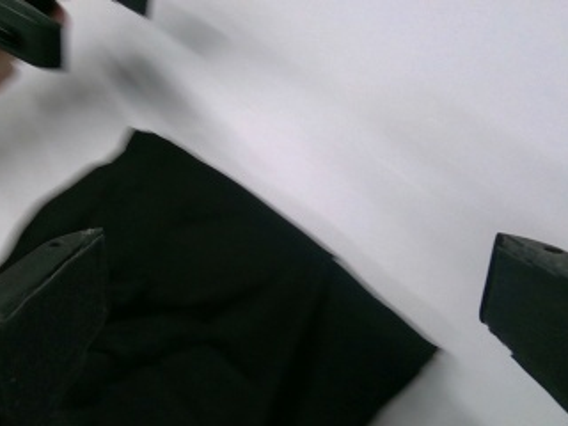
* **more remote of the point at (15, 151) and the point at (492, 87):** the point at (15, 151)
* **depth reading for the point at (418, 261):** 17.3 centimetres
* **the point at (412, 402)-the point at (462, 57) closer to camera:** the point at (412, 402)
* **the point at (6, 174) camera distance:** 26.6 centimetres
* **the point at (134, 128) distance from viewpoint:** 23.7 centimetres
